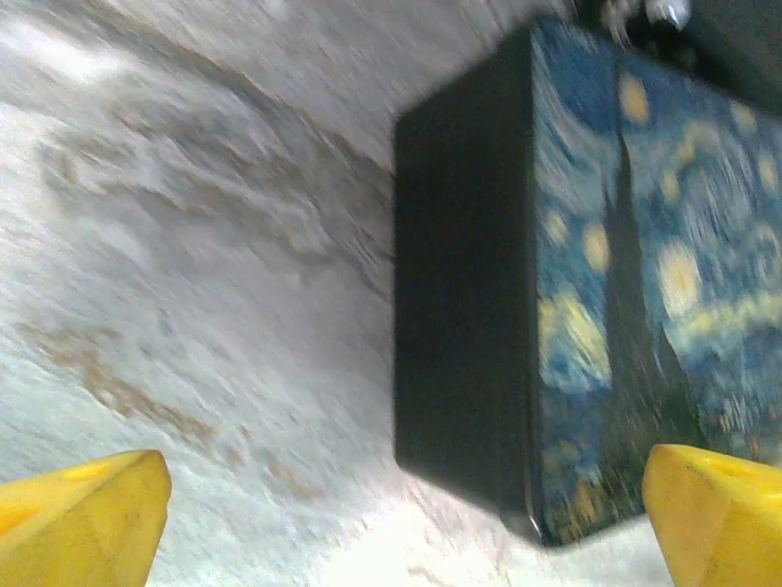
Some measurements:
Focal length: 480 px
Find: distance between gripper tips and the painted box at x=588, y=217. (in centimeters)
11
